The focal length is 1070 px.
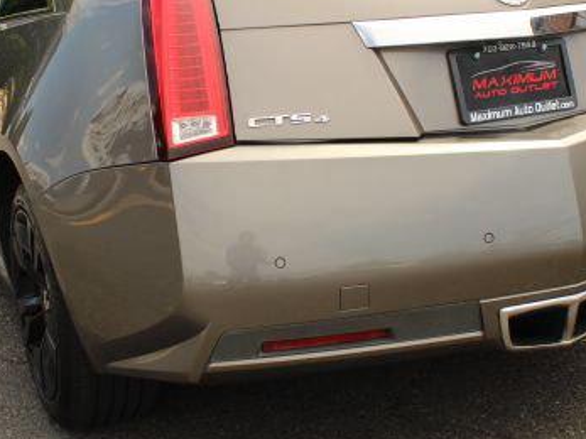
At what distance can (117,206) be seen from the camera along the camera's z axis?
8.94 feet

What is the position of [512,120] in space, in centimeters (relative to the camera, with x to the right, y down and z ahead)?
(58, -26, 283)

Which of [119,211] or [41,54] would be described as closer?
[119,211]

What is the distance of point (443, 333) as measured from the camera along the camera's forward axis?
2.72m

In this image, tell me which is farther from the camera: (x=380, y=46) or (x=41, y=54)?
(x=41, y=54)

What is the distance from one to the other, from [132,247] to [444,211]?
78 cm

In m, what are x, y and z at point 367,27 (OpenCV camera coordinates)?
(0.19, -0.49, 2.74)

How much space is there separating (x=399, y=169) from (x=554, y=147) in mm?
428

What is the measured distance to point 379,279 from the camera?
102 inches

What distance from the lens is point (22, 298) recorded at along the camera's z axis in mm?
3558

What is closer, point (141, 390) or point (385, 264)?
point (385, 264)

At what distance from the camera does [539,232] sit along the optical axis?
8.84ft

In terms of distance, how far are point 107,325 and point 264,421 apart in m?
0.77

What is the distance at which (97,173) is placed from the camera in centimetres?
280

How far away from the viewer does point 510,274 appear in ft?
8.84

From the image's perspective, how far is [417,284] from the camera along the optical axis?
2623 mm

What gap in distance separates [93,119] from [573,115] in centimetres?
131

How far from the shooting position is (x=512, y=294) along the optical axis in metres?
2.72

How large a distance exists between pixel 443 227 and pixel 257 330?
0.52 meters

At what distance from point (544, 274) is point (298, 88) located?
30.6 inches

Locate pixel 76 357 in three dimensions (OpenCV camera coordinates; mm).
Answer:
(-627, 398, 3131)
